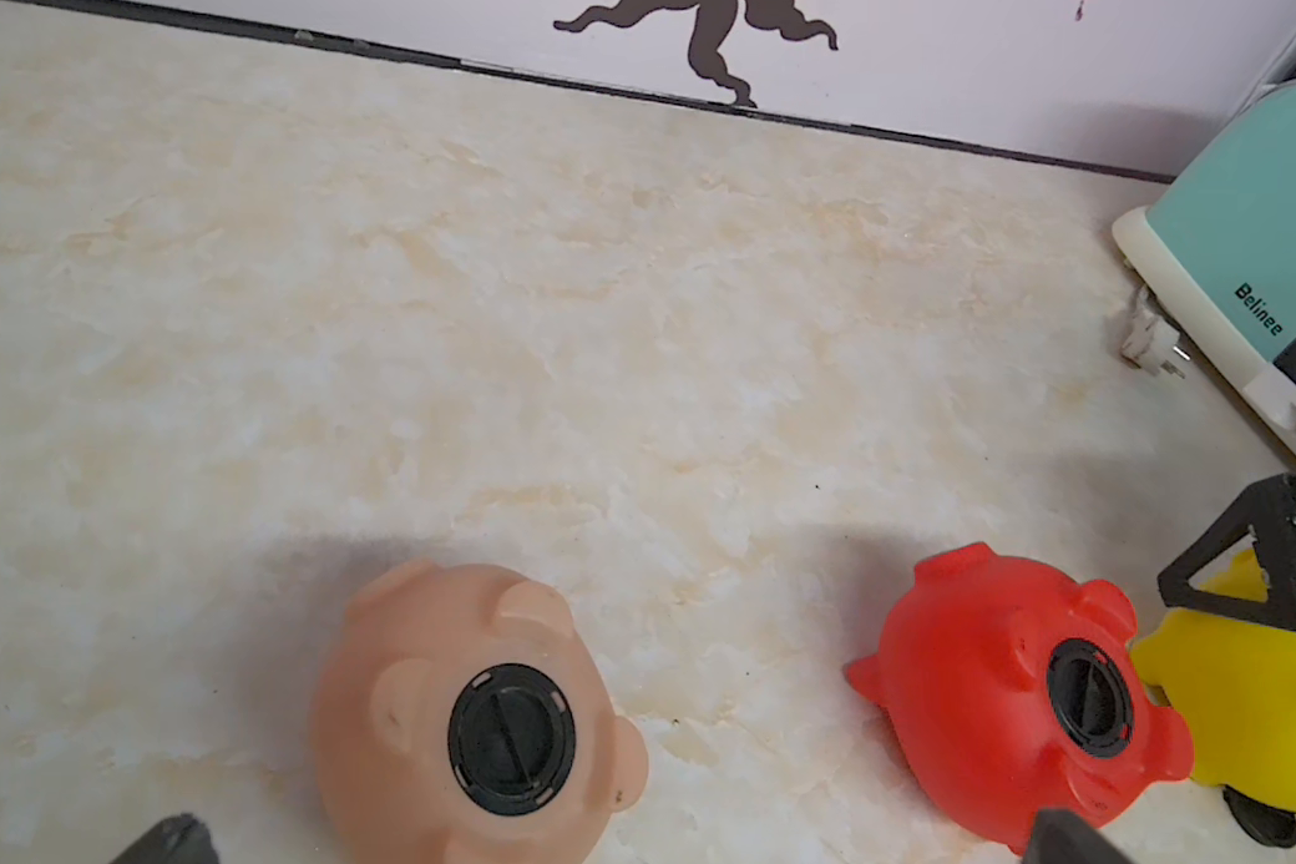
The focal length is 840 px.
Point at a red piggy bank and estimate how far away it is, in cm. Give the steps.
Location: (1027, 721)
Edges: (904, 755), (1135, 622)
Size in the image = √((1135 − 904)² + (755 − 622)²) = 267 px
Real size ≈ 11.0 cm
Depth = focal length × real size / size in the image = 840 × 11.0 / 267 = 34.6 cm
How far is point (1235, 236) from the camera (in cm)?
64.5
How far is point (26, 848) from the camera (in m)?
0.303
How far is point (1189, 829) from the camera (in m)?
0.421
